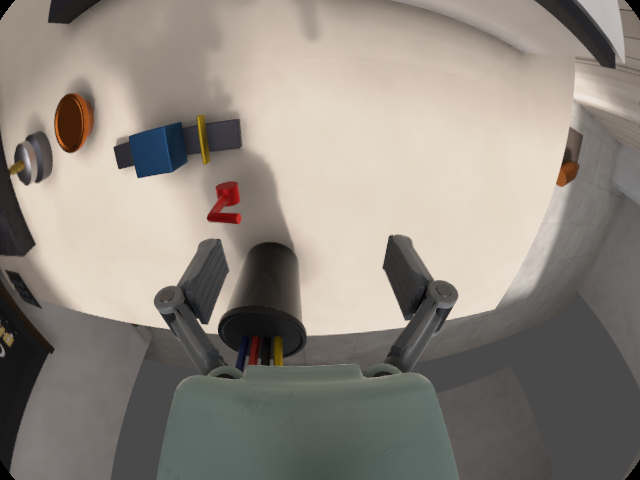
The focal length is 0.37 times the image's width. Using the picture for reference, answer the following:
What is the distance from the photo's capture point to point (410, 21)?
0.18 meters

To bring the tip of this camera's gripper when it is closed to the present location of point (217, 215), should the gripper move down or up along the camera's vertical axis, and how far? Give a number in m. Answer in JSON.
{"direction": "up", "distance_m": 0.029}

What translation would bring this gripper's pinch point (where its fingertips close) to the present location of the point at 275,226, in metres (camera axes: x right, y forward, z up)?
(-0.054, 0.190, 0.027)

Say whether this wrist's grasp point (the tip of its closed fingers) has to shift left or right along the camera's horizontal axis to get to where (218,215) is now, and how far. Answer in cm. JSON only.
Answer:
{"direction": "left", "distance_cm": 8.0}

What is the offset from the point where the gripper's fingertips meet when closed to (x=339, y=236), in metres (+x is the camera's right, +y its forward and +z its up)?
(0.037, 0.206, 0.013)

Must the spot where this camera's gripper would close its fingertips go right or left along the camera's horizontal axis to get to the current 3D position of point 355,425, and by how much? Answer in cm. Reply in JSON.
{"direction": "right", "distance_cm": 1.7}

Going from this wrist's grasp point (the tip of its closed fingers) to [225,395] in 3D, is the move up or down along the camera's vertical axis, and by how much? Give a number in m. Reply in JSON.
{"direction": "down", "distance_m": 0.030}

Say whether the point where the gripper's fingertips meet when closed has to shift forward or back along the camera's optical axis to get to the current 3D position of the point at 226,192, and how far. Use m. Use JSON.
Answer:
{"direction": "forward", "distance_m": 0.092}

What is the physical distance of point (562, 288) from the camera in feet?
6.99

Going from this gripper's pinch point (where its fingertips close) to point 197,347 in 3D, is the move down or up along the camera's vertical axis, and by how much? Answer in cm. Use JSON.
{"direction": "down", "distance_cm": 3.0}

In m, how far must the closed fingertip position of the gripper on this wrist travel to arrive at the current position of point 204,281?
0.06

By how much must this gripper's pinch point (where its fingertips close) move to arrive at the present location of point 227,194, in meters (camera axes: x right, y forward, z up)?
(-0.088, 0.094, 0.055)

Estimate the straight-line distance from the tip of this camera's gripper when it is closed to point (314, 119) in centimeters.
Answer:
18.7

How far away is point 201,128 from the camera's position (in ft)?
0.72

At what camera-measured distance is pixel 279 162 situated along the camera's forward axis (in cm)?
27.6

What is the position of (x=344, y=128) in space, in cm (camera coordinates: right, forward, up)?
(2.9, 25.7, 13.3)

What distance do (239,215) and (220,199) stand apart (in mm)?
42

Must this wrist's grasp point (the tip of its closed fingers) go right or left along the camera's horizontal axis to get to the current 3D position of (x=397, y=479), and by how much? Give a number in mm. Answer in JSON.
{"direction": "right", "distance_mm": 25}

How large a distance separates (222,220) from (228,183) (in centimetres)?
7.0
